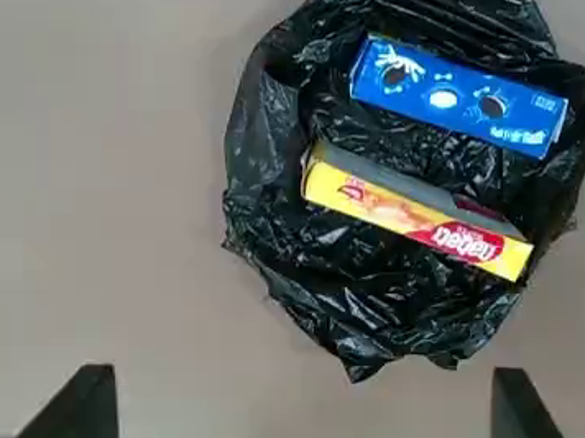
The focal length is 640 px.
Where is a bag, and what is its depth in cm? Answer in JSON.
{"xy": [355, 294], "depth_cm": 59.7}
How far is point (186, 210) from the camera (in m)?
0.61
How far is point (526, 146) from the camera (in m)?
0.54
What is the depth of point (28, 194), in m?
0.60
